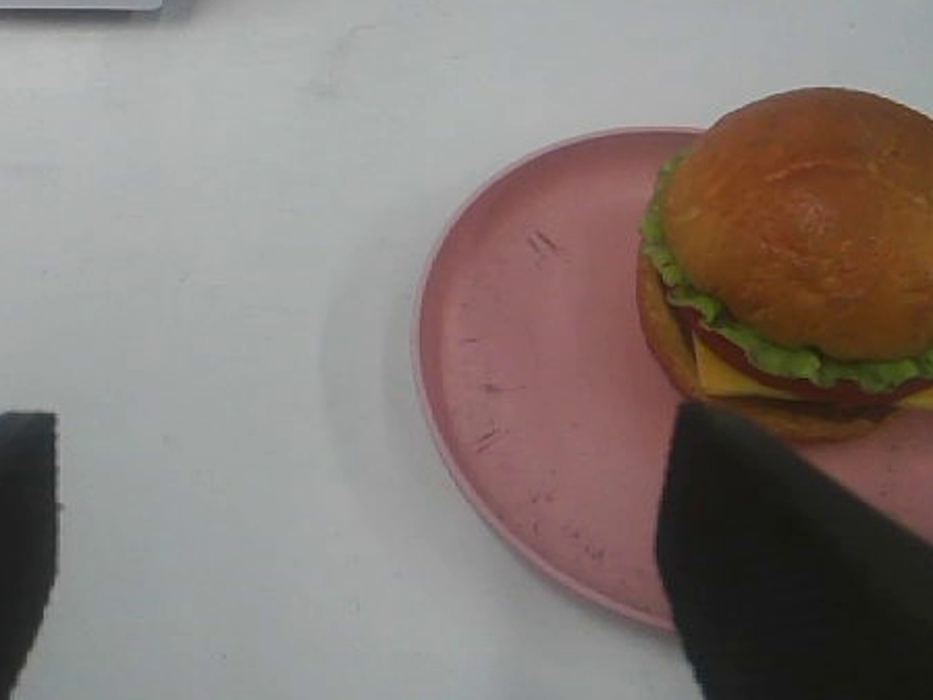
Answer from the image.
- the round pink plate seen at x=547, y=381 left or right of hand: right
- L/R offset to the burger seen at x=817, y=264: right 142 millimeters
